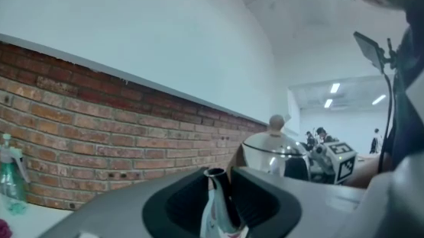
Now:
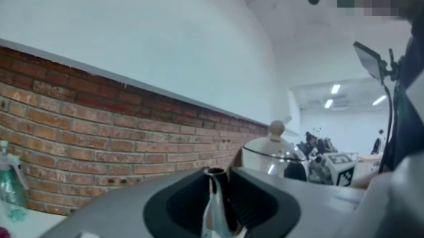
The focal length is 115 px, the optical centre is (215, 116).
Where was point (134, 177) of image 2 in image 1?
[134, 172]
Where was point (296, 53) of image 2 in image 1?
[294, 53]
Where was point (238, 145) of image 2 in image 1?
[237, 143]
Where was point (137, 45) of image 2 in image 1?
[138, 43]
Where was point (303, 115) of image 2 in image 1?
[303, 115]
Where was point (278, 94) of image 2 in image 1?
[277, 94]
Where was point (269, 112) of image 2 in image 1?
[268, 110]
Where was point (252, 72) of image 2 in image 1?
[251, 70]
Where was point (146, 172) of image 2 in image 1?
[146, 167]
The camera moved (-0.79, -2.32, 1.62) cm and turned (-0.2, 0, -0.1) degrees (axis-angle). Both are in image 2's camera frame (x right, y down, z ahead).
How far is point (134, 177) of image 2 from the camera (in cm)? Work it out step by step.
In image 1: (134, 172)
Lens distortion: too large to triangulate
Depth ≈ 45.2 cm
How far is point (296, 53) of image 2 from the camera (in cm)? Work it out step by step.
In image 1: (294, 53)
Lens distortion: too large to triangulate
Depth ≈ 172.8 cm
